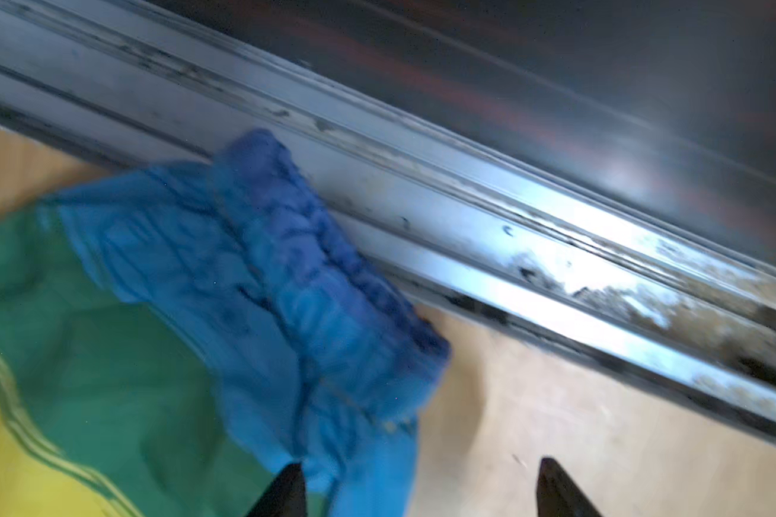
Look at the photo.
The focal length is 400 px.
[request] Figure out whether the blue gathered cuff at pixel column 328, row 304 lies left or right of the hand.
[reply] left
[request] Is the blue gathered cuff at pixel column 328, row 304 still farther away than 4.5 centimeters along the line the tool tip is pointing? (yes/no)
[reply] no
